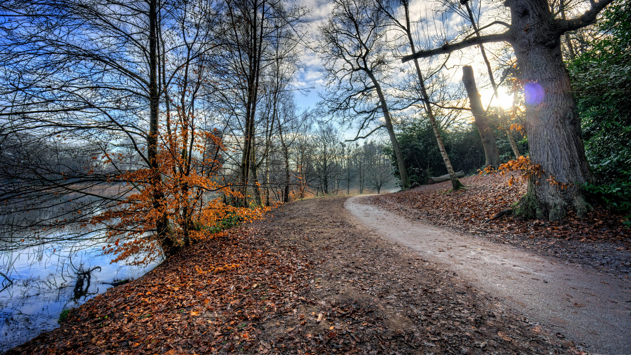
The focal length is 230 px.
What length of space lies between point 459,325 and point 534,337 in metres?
0.65

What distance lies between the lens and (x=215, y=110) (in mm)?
8469

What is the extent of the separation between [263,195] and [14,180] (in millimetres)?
10005

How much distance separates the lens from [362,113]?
16.9 meters

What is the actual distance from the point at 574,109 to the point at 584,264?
386cm

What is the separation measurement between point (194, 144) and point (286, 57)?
588cm

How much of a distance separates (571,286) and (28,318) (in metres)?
10.7

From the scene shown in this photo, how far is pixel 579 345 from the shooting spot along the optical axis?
7.20 feet

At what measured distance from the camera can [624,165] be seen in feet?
17.0

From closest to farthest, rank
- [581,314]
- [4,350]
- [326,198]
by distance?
[581,314] → [4,350] → [326,198]

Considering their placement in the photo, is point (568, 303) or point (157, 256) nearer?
point (568, 303)

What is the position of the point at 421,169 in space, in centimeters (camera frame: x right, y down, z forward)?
(844, -67, 1850)

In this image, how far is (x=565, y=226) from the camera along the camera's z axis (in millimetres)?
4988

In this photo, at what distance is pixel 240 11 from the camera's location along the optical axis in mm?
9180

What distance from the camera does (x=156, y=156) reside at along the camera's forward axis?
19.1 ft

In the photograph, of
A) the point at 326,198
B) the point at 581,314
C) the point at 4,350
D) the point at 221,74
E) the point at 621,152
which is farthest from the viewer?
the point at 326,198

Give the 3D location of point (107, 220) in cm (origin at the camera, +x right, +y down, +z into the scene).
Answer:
(-470, 97, 524)

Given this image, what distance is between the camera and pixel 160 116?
256 inches

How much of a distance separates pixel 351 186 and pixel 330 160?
61.8ft

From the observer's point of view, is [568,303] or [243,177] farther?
[243,177]

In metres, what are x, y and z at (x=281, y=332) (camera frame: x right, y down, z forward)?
(-0.42, 1.95, 2.90)

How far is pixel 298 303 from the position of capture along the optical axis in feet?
11.4

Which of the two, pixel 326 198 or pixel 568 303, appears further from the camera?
pixel 326 198
